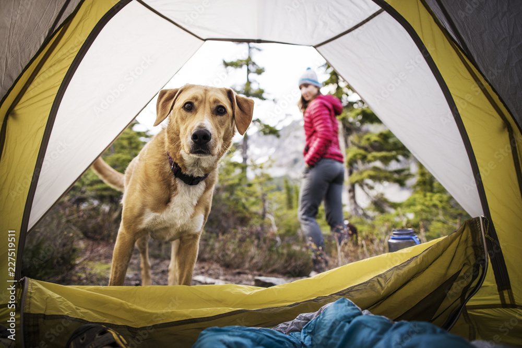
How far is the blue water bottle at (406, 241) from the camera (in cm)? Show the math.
Edge pixels: (388, 247), (419, 238)
True size ~ 29.2 cm
Size in the image = sqrt((419 - 388)**2 + (247 - 238)**2) = 32 px
Focal length ~ 300 px
Distance = focal length * true size / size in the image = 300 * 29.2 / 32 = 273.8 cm
